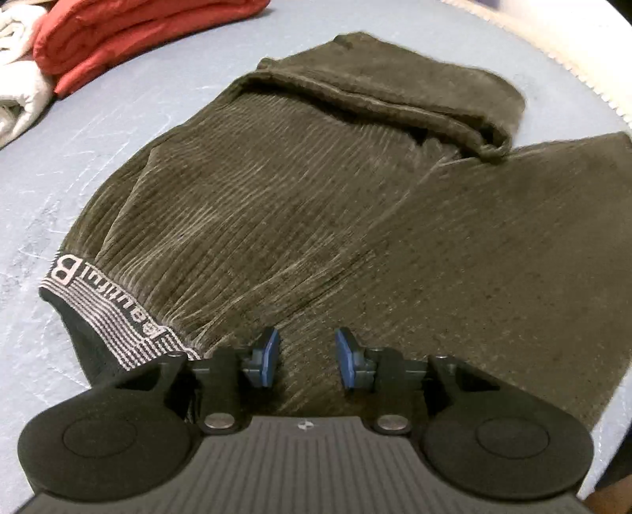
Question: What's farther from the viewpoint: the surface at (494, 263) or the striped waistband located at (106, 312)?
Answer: The surface at (494, 263).

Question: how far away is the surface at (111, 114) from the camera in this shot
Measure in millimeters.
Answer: Roughly 329 millimeters.

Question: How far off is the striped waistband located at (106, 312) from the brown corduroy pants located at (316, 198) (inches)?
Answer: Roughly 6.3 inches.

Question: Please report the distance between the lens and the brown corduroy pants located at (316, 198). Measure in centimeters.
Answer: Roughly 20.4 centimeters.

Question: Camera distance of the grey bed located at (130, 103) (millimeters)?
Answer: Roughly 337 millimeters.

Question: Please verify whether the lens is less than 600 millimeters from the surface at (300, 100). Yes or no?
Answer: Yes.

